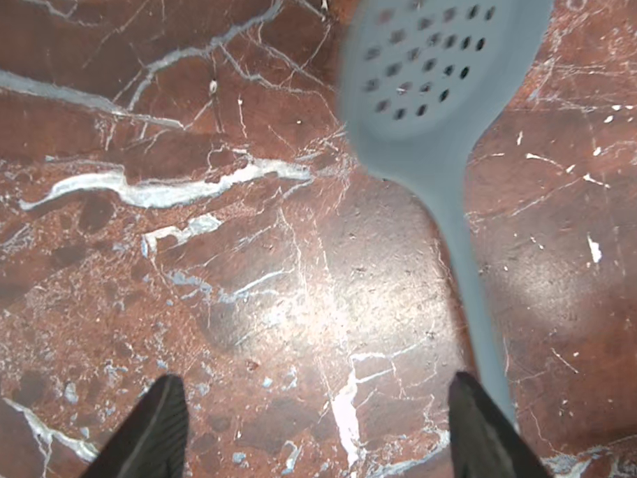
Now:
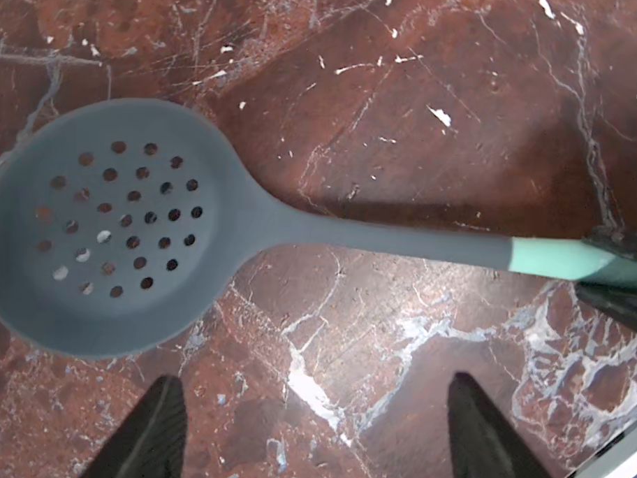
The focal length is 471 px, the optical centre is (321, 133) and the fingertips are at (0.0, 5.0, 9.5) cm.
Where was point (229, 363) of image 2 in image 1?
[290, 356]
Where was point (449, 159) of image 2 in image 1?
[578, 291]
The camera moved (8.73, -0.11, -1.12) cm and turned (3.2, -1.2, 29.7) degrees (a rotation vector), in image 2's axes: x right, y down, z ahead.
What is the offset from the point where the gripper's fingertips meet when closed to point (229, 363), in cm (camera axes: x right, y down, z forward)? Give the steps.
Match in image 1: (290, 356)
Lens distortion: small
With the camera's turn undone = (290, 356) rotated by (-3.2, 1.2, -29.7) degrees = (423, 371)
Disparity in x = 423 - 229 = 194 px
Pixels from centre = 423 - 321 = 102 px
Depth = (focal length * move right - pixels from centre * move ahead) / disparity = (471 * 8.73 - 102 * (-1.12)) / 194 = (4111.83 - (-114.24)) / 194 = 4226.07 / 194 = 21.8 cm
Right of the camera ≈ -4.3 cm
Down from the camera ≈ 10.0 cm
From the fingertips = (right, down, depth) - fingertips = (-4.3, 10.0, 21.8) - (0.0, 5.0, 9.5) = (-4.3, 5.0, 12.3) cm
Between the fingers? no
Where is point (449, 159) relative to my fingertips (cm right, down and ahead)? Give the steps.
Match in image 1: (578, 291)
Lens distortion: small
With the camera's turn undone = (578, 291) rotated by (-3.2, 1.2, -29.7) degrees = (646, 166)
Disparity in x = 646 - 449 = 197 px
Pixels from centre = 646 - 321 = 325 px
Depth = (focal length * move right - pixels from centre * move ahead) / disparity = (471 * 8.73 - 325 * (-1.12)) / 197 = (4111.83 - (-364)) / 197 = 4475.83 / 197 = 22.7 cm
Right of the camera ≈ 6.2 cm
Down from the camera ≈ 1.1 cm
From the fingertips = (right, down, depth) - fingertips = (6.2, 1.1, 22.7) - (0.0, 5.0, 9.5) = (6.2, -3.9, 13.2) cm
Between the fingers? no
